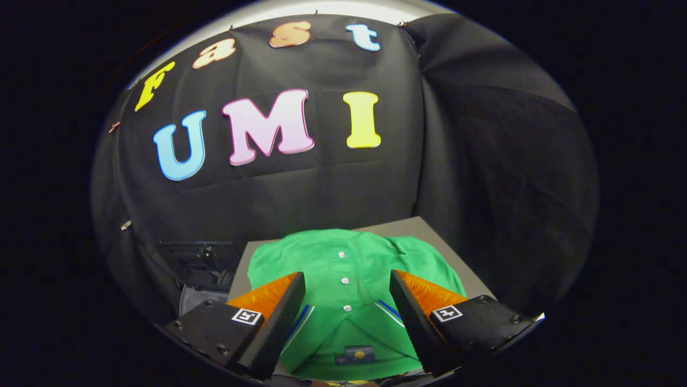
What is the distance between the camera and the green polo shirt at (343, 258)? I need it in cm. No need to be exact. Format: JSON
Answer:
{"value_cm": 23}
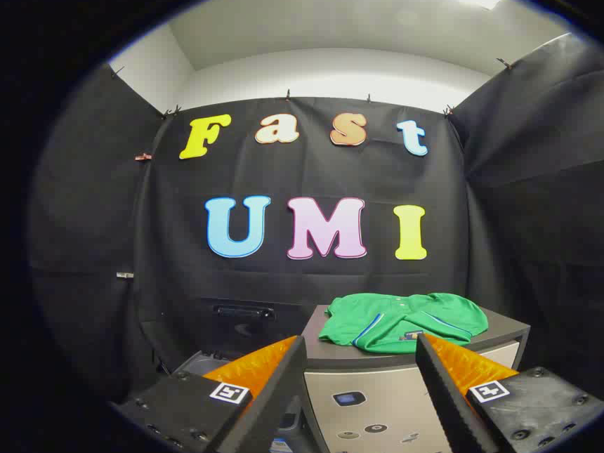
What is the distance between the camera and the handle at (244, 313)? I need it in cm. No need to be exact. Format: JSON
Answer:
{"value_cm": 61}
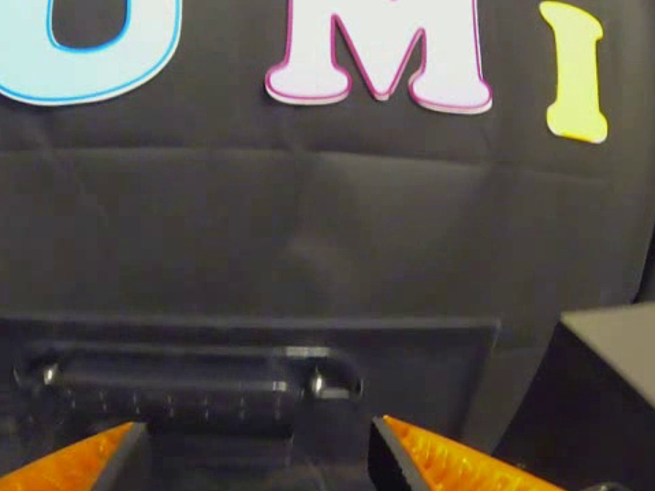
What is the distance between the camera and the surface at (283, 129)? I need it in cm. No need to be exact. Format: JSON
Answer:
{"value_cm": 58}
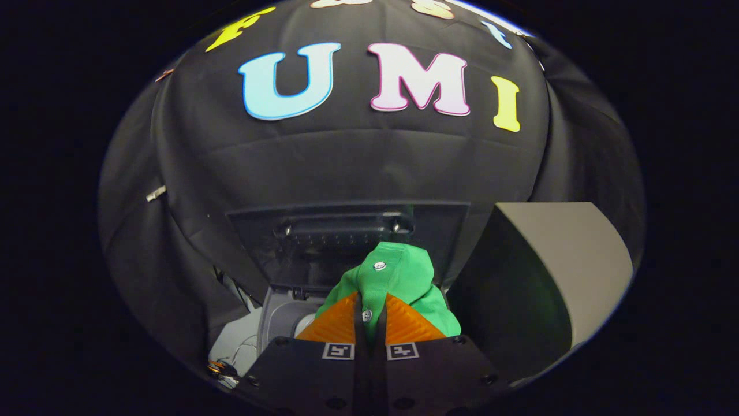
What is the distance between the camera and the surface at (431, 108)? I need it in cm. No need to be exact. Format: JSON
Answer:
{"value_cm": 51}
